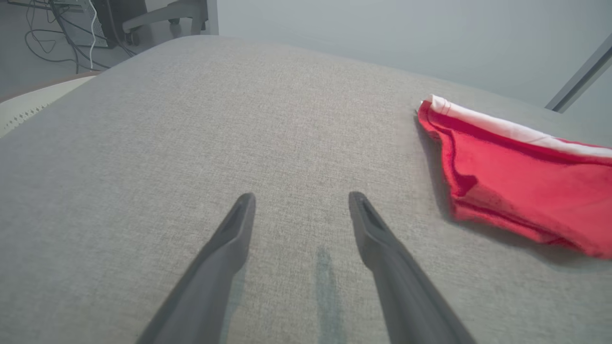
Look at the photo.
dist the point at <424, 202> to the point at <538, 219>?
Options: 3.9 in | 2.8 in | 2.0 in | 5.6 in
2.8 in
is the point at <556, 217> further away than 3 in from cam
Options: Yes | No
Yes
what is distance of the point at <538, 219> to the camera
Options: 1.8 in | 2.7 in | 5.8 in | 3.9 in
5.8 in
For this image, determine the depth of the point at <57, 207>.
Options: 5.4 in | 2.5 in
5.4 in
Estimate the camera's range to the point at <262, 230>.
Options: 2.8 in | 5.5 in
5.5 in
